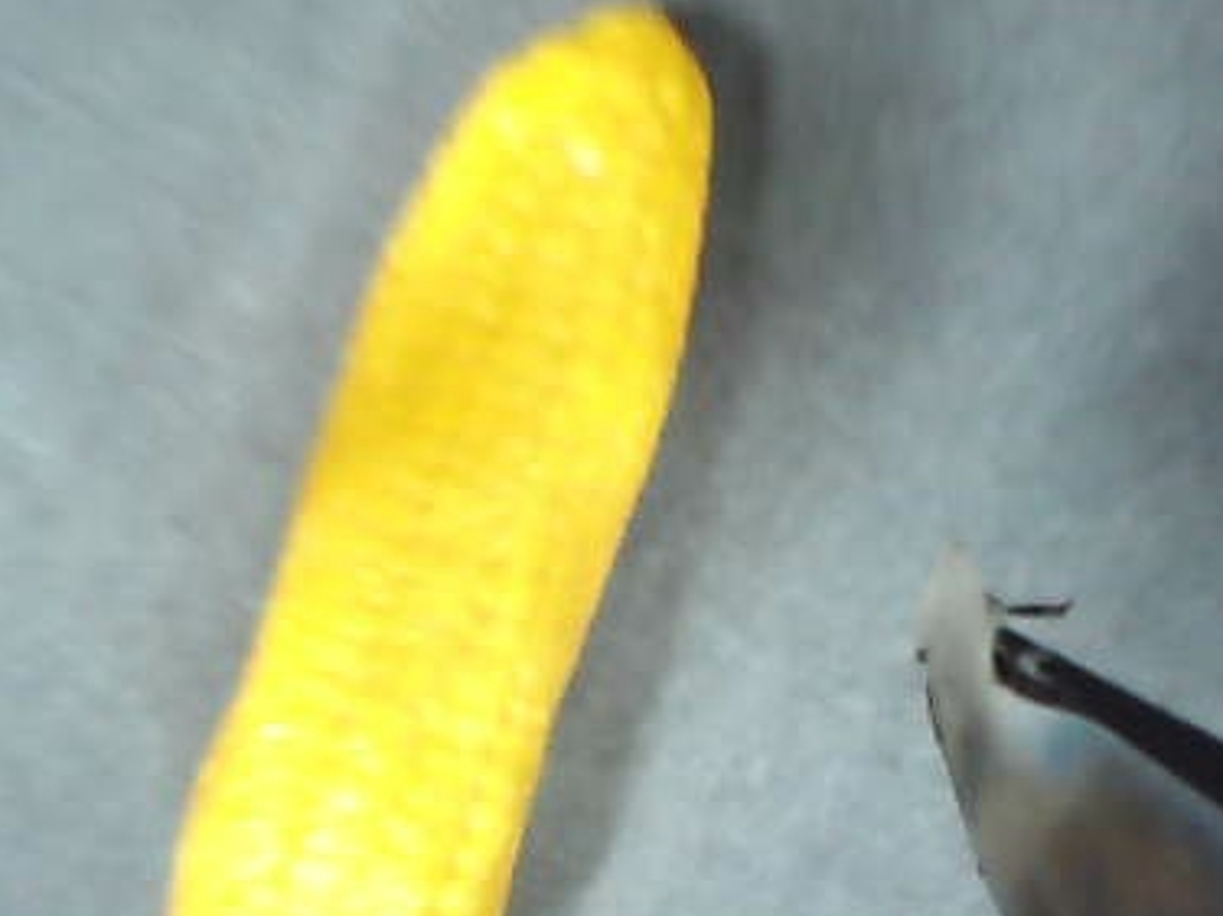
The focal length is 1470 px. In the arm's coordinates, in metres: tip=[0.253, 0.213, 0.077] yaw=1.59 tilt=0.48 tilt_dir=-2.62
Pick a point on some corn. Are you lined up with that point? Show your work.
Corn: at (360, 800)
Spot straight below the gripper: (498, 599)
Offset right in the image ≈ -0.014 m
Offset up in the image ≈ -0.022 m
Image right, in the arm's axes = (cos(yaw), sin(yaw)) = (cos(1.59), sin(1.59)) = (-0.019, 1.000)
Image up, in the arm's axes = (-sin(yaw), cos(yaw)) = (-1.000, -0.019)
Move = offset right × image right + offset up × image up = -0.014 × (-0.019, 1.000) + (-0.022) × (-1.000, -0.019) = (0.022, -0.014) m
Target = tip + move = (0.253, 0.213) + (0.022, -0.014) = (0.275, 0.199) m
Length of the move = √(0.022² + (-0.014)²) = 0.026 m
Lined up (within 0.02 m)? 0.026 ≥ 0.02, so no
